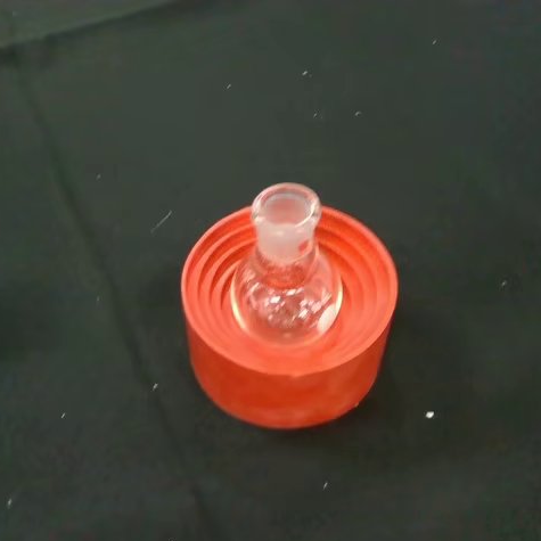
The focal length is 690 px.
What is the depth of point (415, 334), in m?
0.34
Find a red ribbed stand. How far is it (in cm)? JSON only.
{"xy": [269, 386], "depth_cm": 28.6}
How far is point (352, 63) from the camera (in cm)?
47.4
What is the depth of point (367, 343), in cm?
28.4
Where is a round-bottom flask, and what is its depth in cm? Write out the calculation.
Location: (287, 287)
Edge pixels: (240, 263), (328, 263)
Span in pixels = 328 - 240 = 88 px
Physical span ≈ 3.7 cm
Distance from the camera = focal length × physical span / span in pixels = 690 × 3.7 / 88 = 29.0 cm
